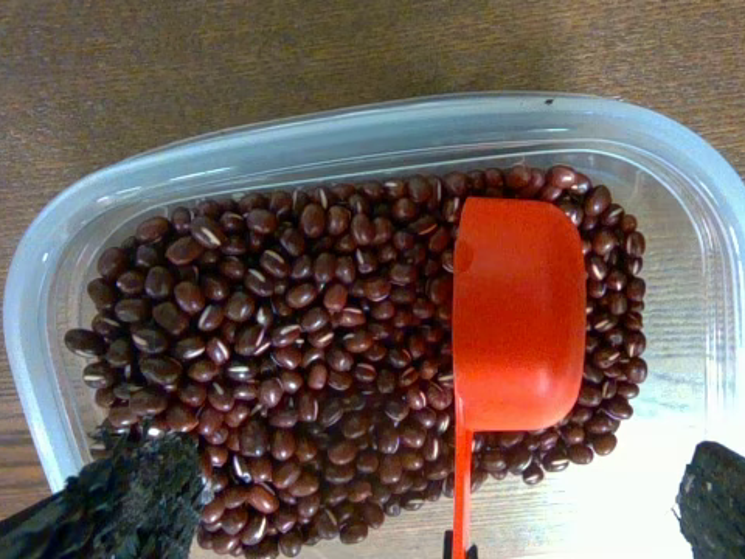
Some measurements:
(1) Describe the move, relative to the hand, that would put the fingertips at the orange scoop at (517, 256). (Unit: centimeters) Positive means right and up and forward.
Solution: [+1.5, +3.1, +2.8]
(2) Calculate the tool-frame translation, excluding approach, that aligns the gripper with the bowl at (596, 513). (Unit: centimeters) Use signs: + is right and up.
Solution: [+5.8, -9.4]
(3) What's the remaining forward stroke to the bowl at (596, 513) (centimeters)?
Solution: 6.9
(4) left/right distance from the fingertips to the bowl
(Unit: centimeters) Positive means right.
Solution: +5.8
